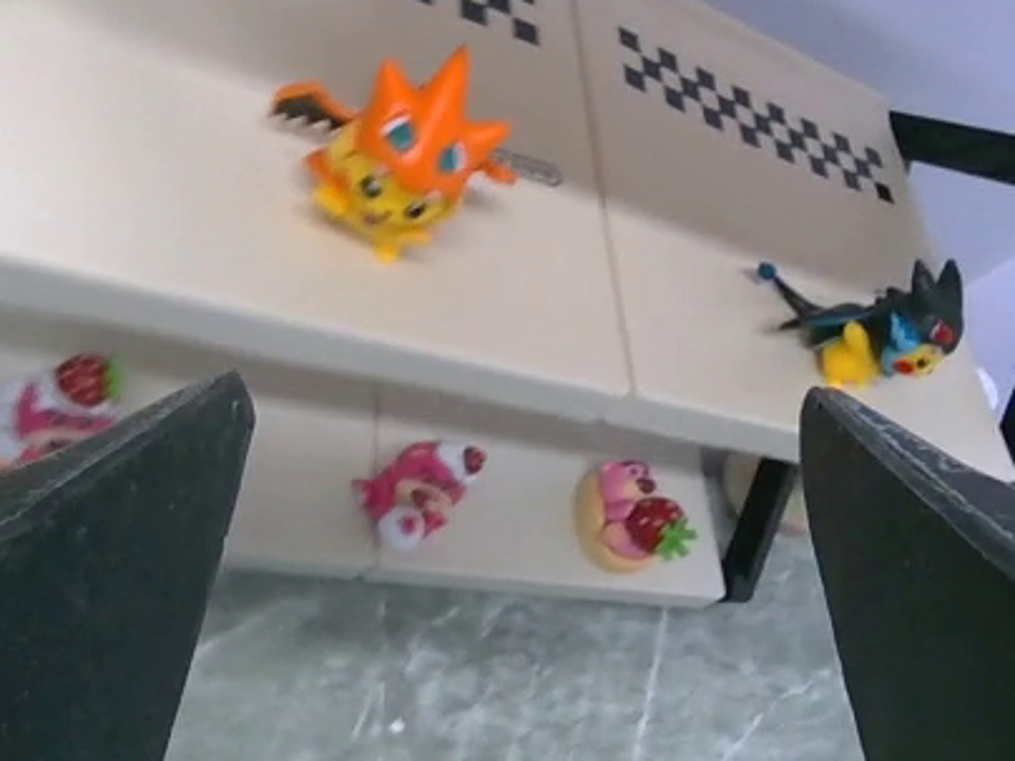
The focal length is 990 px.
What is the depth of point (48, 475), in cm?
10.2
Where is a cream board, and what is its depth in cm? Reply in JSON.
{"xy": [704, 204], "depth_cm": 42.4}
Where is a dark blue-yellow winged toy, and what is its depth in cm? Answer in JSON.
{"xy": [905, 330], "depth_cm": 37.2}
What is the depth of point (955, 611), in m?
0.090
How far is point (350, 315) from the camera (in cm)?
28.9
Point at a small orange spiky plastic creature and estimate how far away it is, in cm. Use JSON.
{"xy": [398, 164], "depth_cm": 25.9}
